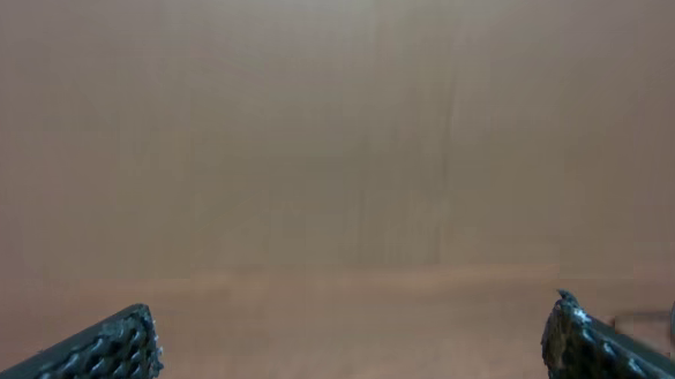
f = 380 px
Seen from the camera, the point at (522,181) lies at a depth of 679mm.
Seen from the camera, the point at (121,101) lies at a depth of 559mm.
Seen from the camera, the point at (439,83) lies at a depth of 622mm.
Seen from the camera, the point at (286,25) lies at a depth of 572mm.
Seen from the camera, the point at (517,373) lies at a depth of 419mm.
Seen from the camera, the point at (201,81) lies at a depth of 569mm.
